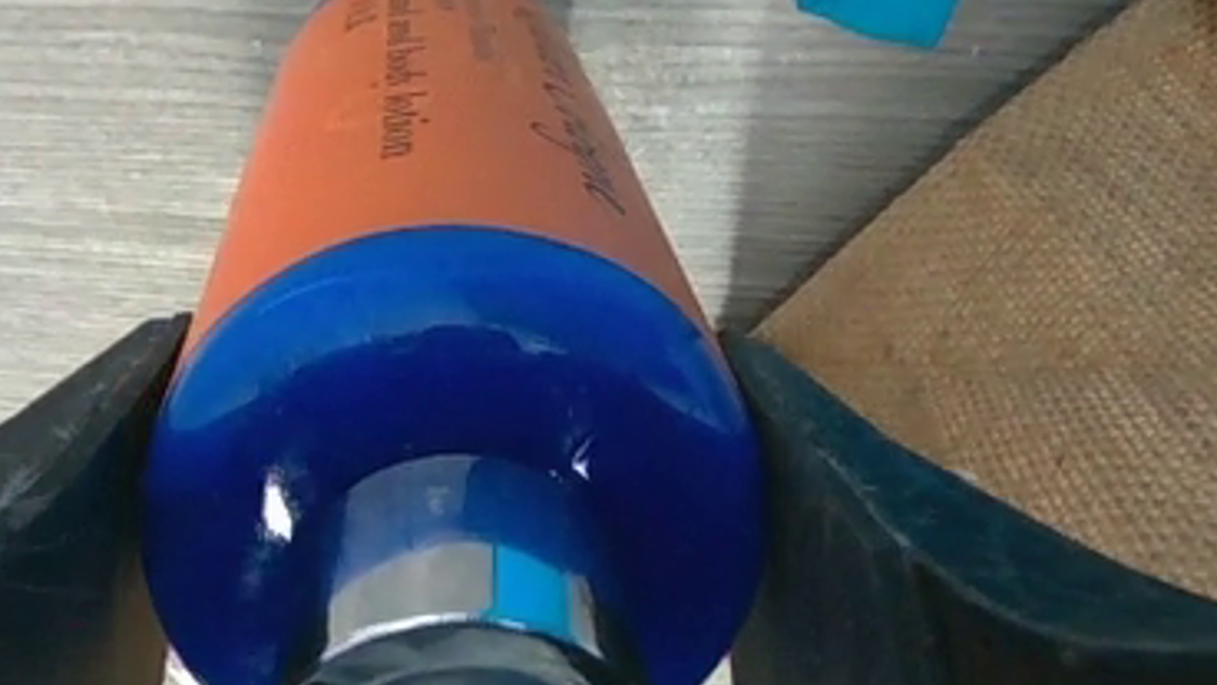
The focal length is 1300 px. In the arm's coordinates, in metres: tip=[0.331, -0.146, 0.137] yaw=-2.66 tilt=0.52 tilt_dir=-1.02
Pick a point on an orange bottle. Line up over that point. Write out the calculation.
Orange bottle: pixel (434, 143)
Going straight down, the gripper lands at: (447, 358)
Error right in the picture ≈ -0.002 m
Error up in the picture ≈ 0.027 m
Picture right, in the arm's axes = (cos(yaw), sin(yaw)) = (cos(-2.66), sin(-2.66)) = (-0.886, -0.463)
Picture up, in the arm's axes = (-sin(yaw), cos(yaw)) = (0.463, -0.886)
Move = error right * picture right + error up * picture up = -0.002 * (-0.886, -0.463) + 0.027 * (0.463, -0.886) = (0.014, -0.023) m
Target = tip + move = (0.331, -0.146) + (0.014, -0.023) = (0.345, -0.169) m
Distance to move = sqrt(0.014^2 + (-0.023)^2) = 0.027 m
Lined up before the move (within 0.02 m)? 0.027 >= 0.02, so no
